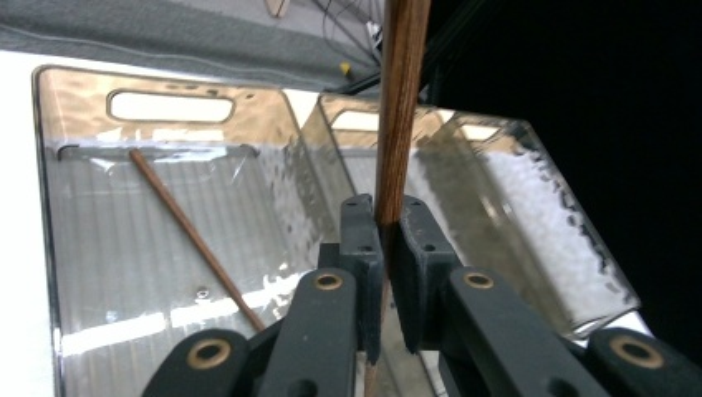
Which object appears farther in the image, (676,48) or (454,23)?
(454,23)

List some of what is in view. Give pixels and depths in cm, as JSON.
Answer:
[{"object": "brown chopstick", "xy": [398, 100], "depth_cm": 7.4}]

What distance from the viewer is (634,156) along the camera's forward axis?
1.013 meters

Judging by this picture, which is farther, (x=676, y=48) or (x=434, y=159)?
(x=676, y=48)

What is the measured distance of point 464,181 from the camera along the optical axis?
0.388m

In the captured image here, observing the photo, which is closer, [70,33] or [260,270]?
[260,270]

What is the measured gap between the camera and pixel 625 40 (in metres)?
1.011

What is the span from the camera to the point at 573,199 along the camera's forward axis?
1.470 feet

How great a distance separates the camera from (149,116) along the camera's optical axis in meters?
0.265

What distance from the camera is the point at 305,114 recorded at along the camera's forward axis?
313mm

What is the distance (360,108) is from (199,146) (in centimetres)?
15.0

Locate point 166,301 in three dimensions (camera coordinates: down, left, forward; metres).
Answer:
(0.069, 0.123, 0.238)

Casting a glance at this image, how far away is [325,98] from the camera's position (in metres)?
0.313

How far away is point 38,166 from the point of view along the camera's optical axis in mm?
179

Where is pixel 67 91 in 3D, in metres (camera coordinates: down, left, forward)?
(-0.067, 0.178, 0.223)

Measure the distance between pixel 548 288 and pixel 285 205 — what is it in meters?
0.251

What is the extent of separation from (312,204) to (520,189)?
0.357 meters

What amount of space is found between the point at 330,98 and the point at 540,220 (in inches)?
13.42
